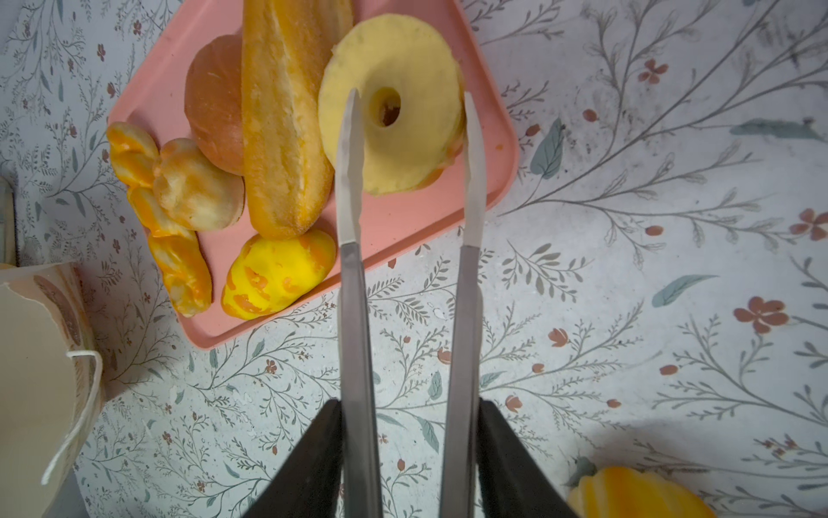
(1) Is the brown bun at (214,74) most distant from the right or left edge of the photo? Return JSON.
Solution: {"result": "right"}
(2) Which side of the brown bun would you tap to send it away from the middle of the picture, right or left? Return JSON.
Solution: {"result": "right"}
